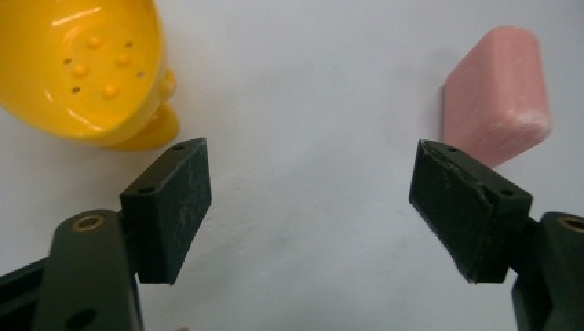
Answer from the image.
Q: Which horizontal direction in the camera image points from the pink soap bar near 497,117 toward the glossy yellow plastic toy near 88,84: right or left?
A: left
Q: With x set to the glossy yellow plastic toy near 88,84's center column, would img[:, :x] contain the pink soap bar near 497,117's center?
A: no
